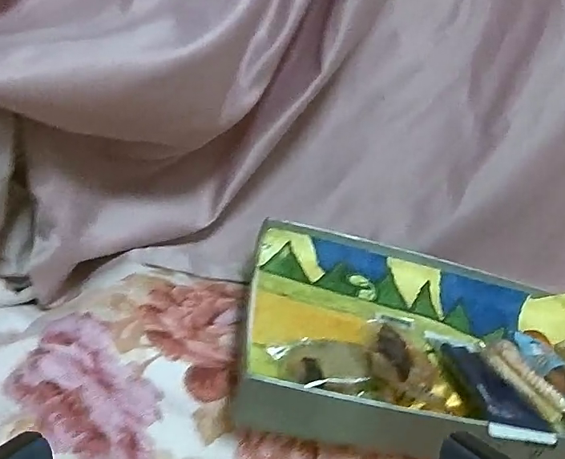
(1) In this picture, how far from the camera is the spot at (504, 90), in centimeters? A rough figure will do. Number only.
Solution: 59
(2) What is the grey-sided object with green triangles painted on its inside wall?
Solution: It is an open rectangular box.
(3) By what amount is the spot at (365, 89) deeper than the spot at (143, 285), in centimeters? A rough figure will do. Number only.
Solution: 19
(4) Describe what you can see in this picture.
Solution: An open box with several small items, some in clear wrapping, sits on a white cloth with a pink and red floral print. Behind it hangs a smooth, dusty pink fabric with loose folds. Dark tips, likely of the gripper, show at the bottom edge.
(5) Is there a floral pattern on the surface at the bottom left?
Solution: Yes, the surface there has a floral pattern.
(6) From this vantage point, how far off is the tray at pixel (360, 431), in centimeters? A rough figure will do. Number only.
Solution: 31
